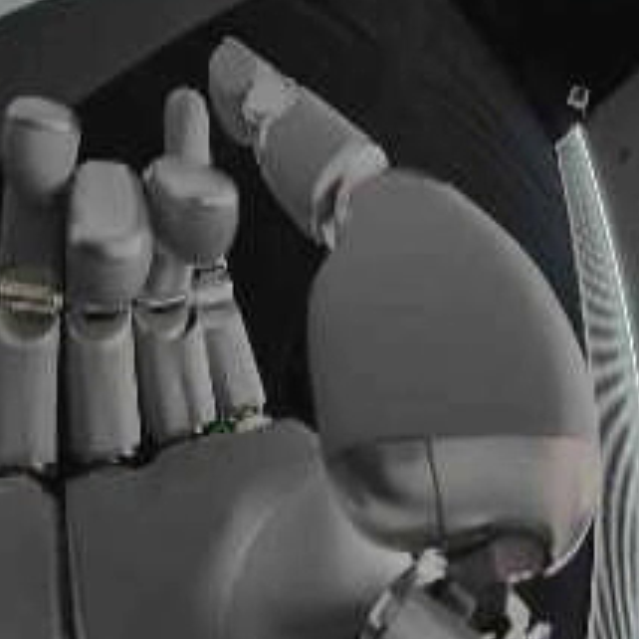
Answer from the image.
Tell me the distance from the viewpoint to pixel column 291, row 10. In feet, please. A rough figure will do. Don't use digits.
four feet
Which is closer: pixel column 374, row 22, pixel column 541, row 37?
pixel column 374, row 22
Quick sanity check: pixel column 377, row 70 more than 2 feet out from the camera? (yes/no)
yes
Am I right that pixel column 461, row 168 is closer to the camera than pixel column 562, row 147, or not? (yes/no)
yes
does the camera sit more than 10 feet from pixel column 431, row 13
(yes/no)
no
